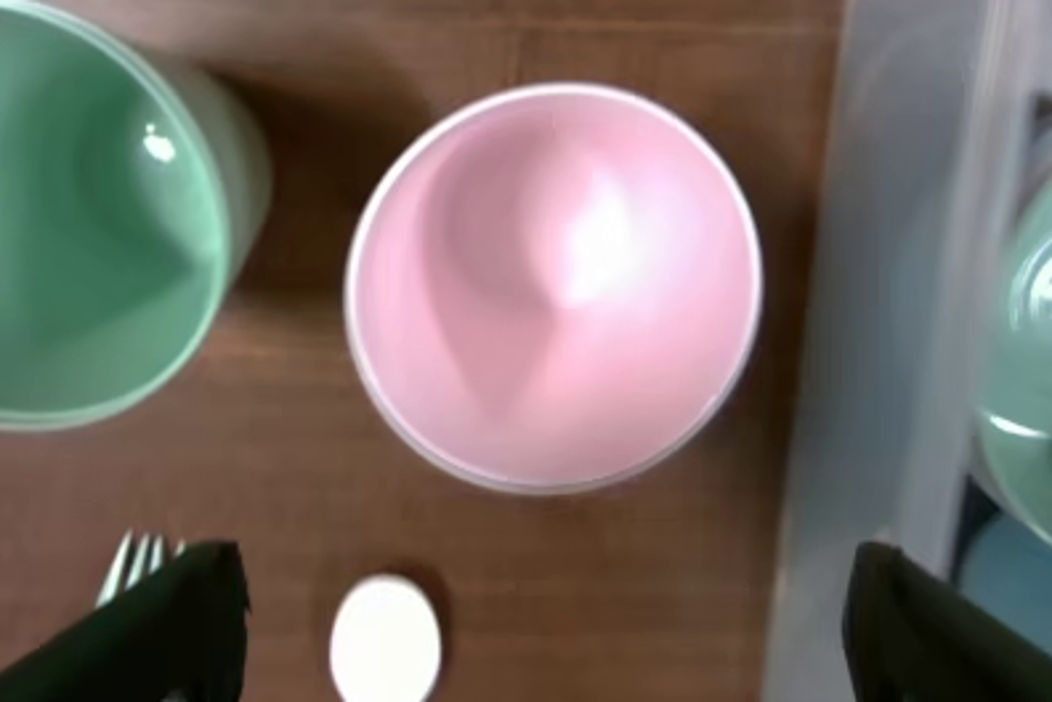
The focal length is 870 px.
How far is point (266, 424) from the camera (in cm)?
24.9
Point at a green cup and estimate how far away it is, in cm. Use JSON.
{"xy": [9, 174], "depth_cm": 20.0}
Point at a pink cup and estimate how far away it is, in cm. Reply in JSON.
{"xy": [553, 293], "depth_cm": 24.2}
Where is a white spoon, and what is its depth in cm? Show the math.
Position in the image: (386, 652)
Edges: (333, 664), (437, 664)
Size in the image = 437 - 333 = 104 px
True size ~ 3.1 cm
Distance = focal length * true size / size in the image = 870 * 3.1 / 104 = 25.9 cm
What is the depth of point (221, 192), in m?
0.15
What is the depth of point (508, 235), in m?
0.24
